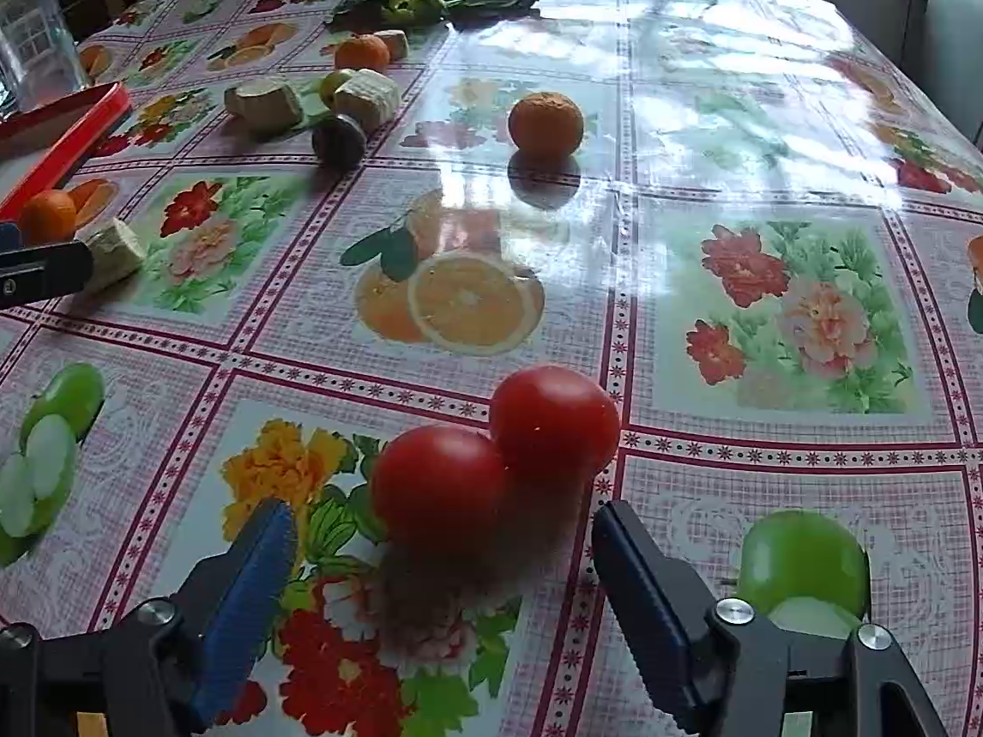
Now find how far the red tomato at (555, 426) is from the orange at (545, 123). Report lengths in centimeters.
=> They're about 15.0 cm apart.
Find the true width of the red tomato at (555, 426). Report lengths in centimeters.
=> That'd be about 3.2 cm.
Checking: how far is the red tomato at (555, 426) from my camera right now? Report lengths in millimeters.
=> Maybe 122 mm.
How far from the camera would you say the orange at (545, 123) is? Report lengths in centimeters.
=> Somewhere near 21.0 cm.
